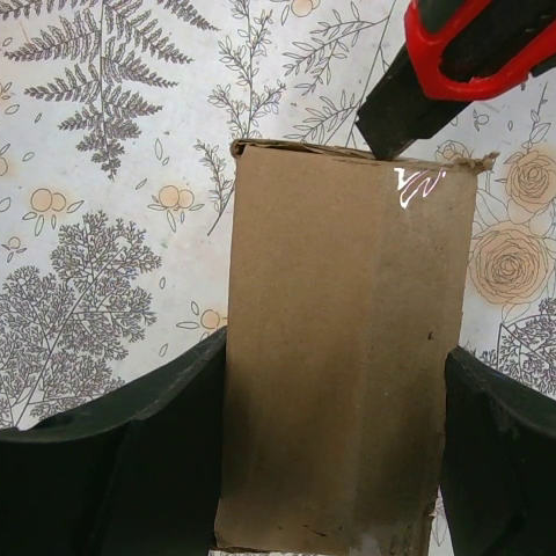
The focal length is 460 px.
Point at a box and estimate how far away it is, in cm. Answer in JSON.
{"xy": [350, 246], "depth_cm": 11.3}
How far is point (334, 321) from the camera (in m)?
0.115
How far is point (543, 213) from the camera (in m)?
0.216
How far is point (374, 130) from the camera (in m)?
0.104
